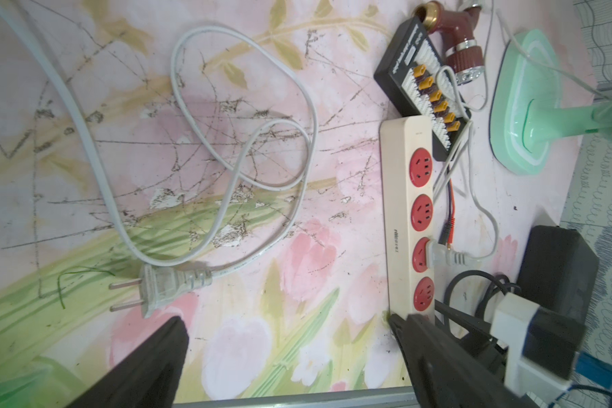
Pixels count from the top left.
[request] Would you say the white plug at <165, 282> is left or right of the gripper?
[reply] left
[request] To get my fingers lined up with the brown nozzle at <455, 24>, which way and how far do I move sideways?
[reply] 17.9cm to the right
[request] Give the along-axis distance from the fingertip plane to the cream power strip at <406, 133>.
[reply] approx. 16.2cm
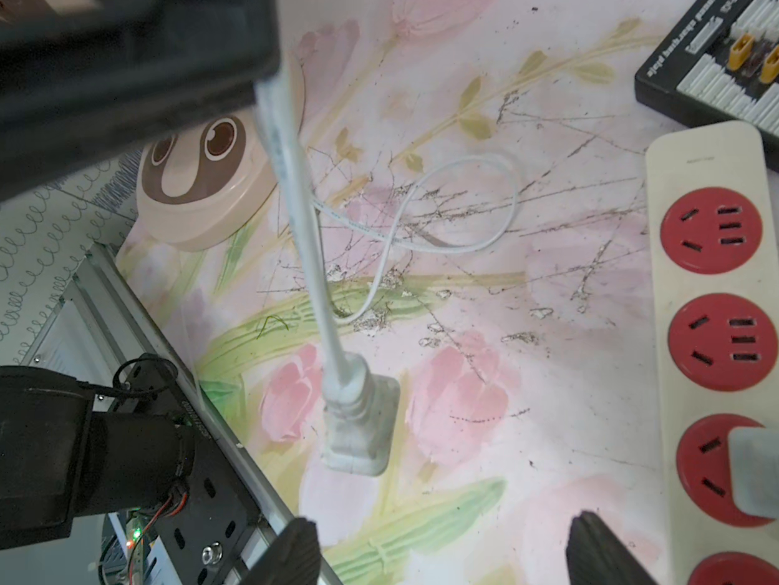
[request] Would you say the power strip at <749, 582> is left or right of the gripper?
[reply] right
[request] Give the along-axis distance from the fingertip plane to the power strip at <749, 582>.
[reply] approx. 2.8cm
